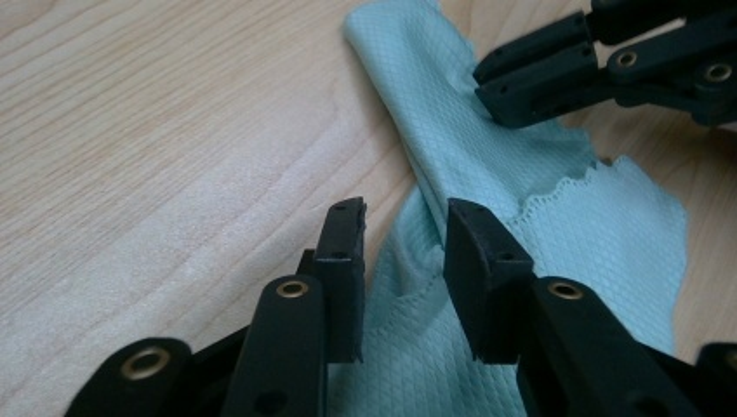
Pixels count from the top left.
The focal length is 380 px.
depth from camera for the spot at [160, 266]
Roughly is fine.

11 centimetres

Which one is more in the foreground, the spot at [409, 44] or the spot at [430, 198]?

the spot at [430, 198]

Estimate the distance between the camera and the spot at [317, 72]. Roughly is fine.

15 centimetres

